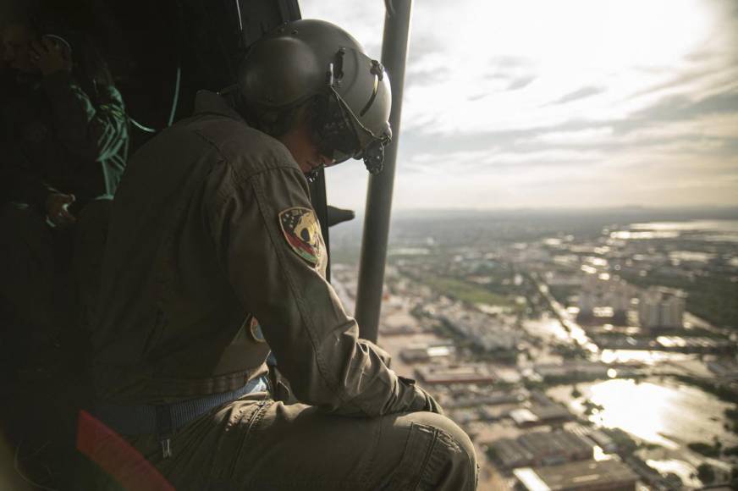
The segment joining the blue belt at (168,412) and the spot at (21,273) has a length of 83 centimeters.
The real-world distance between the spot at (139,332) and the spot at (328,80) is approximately 70 centimeters.
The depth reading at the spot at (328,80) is 125 centimeters.
